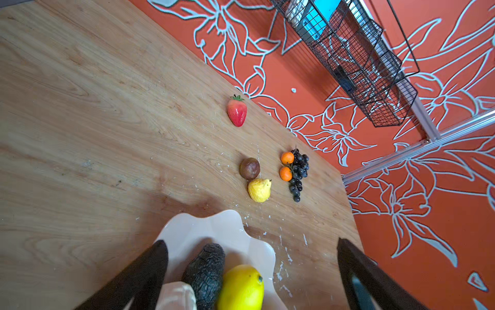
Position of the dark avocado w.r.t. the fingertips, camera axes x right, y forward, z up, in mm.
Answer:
(-63, 138, -104)
